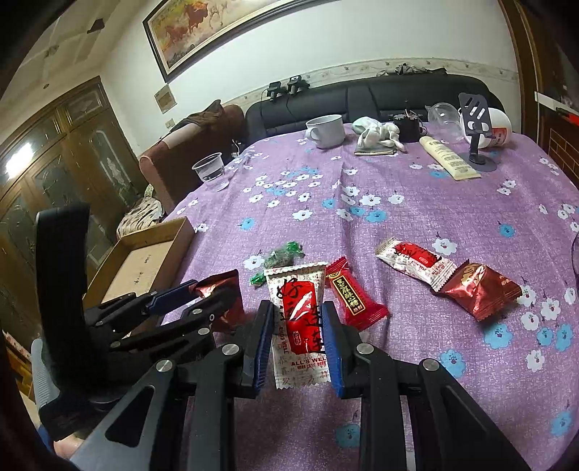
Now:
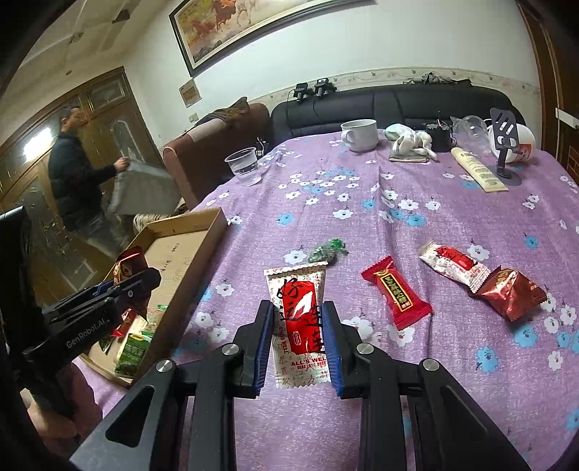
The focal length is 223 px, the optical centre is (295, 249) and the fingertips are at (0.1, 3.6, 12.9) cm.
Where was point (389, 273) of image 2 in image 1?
[342, 275]
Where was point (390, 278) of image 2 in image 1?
[342, 280]
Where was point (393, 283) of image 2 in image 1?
[344, 286]
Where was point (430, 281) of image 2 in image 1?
[388, 280]
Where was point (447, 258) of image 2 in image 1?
[406, 255]
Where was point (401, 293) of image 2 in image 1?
[353, 296]
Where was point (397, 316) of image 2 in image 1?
[349, 321]
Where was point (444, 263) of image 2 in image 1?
[404, 261]
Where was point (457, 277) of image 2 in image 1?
[418, 275]
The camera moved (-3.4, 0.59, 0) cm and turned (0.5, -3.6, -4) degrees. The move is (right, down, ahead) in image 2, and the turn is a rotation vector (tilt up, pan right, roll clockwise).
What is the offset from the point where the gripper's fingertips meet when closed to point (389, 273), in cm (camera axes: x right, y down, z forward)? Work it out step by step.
Same point in image 1: (342, 275)
Lens distortion: too large to triangulate
Depth by eye: about 18.4 cm
Right of the camera: about 8.3 cm
Down from the camera: about 2.1 cm
From the fingertips = (right, down, depth) - fingertips = (8.3, 2.1, 18.4) - (0.1, 3.6, 12.9) = (8.2, -1.5, 5.5) cm
Would the fingertips close on that exact spot? no
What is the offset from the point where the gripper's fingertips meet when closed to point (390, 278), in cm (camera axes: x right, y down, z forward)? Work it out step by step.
Same point in image 1: (342, 280)
Lens distortion: too large to triangulate
Depth by eye: about 18.0 cm
Right of the camera: about 8.2 cm
Down from the camera: about 2.5 cm
From the fingertips = (right, down, depth) - fingertips = (8.2, 2.5, 18.0) - (0.1, 3.6, 12.9) = (8.1, -1.1, 5.1) cm
Would the fingertips close on that exact spot? no
